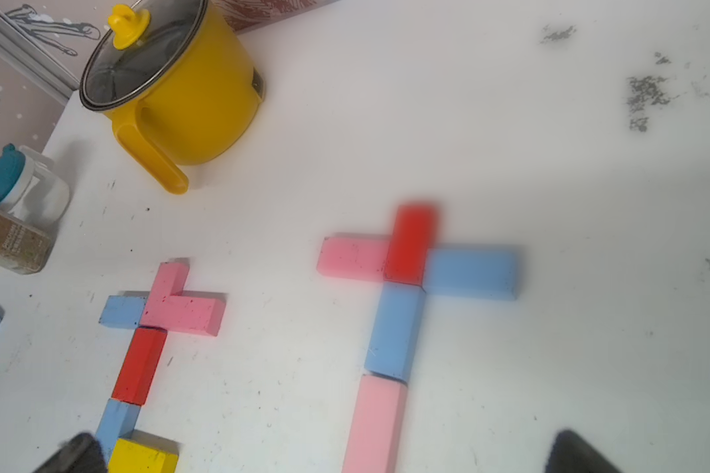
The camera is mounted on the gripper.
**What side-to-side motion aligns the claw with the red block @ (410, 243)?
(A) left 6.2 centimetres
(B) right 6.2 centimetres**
B

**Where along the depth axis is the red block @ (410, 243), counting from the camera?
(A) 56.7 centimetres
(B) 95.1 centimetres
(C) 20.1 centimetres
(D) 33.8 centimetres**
D

